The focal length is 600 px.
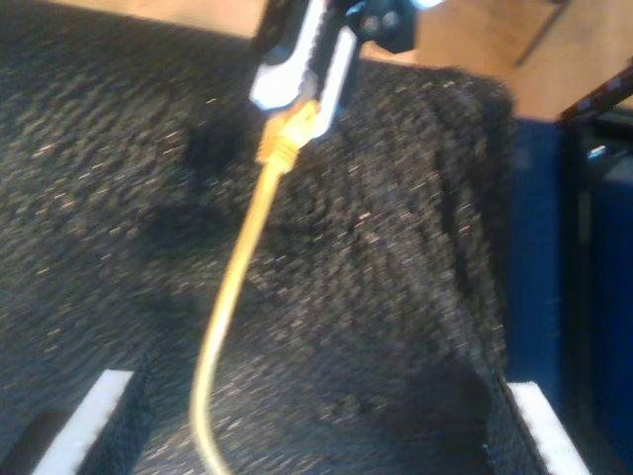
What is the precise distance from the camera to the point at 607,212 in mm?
631

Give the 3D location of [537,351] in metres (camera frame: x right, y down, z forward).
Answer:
(0.210, 0.114, 0.596)

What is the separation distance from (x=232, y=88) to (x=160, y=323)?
0.20 meters

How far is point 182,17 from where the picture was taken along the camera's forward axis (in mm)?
609

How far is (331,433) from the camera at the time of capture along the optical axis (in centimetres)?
49.8

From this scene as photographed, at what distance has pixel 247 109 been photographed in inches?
19.88

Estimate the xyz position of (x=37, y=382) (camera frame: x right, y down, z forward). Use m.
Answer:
(-0.203, 0.104, 0.429)

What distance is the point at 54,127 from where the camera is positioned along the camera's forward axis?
0.46m

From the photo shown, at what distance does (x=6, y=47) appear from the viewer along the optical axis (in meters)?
0.46

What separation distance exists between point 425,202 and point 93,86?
29.5 cm

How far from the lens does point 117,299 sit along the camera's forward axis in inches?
17.82

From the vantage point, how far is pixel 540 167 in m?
0.64

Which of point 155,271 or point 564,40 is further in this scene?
point 564,40

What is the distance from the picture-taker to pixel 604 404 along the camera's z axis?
1.979 feet

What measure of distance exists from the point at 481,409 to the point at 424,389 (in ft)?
0.19

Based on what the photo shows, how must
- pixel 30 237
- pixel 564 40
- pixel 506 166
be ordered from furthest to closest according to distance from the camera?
pixel 564 40
pixel 506 166
pixel 30 237

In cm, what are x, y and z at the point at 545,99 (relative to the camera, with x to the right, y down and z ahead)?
(61.4, -37.7, 168.3)

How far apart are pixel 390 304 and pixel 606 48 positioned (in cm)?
158.5

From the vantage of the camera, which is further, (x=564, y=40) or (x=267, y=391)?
(x=564, y=40)

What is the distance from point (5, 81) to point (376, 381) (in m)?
0.38

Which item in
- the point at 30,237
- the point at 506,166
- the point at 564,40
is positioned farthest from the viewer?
the point at 564,40

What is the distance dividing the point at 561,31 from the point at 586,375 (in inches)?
55.67

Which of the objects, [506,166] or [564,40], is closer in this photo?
[506,166]
